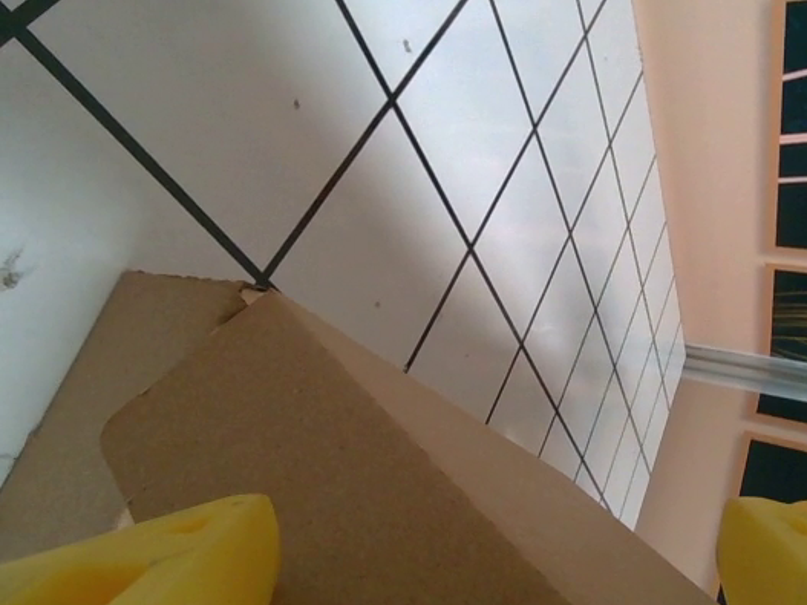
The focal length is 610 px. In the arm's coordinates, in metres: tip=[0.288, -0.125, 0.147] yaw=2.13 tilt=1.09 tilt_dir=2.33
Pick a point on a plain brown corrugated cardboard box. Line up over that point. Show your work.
Plain brown corrugated cardboard box: pixel (437, 549)
Where the gripper would land: (34, 364)
Offset right in the picture ≈ 0.000 m
Offset up in the picture ≈ -0.008 m
Picture right, in the arm's axes = (cos(yaw), sin(yaw)) = (cos(2.13), sin(2.13)) = (-0.531, 0.848)
Picture up, in the arm's axes = (-sin(yaw), cos(yaw)) = (-0.848, -0.531)
Move = offset right × picture right + offset up × picture up = 0.000 × (-0.531, 0.848) + (-0.008) × (-0.848, -0.531) = (0.007, 0.004) m
Goal = tip + move = (0.288, -0.125) + (0.007, 0.004) = (0.295, -0.121) m
Length of the move = √(0.007² + 0.004²) = 0.008 m
Lined up to begin with (within 0.02 m)? 0.008 < 0.02, so yes
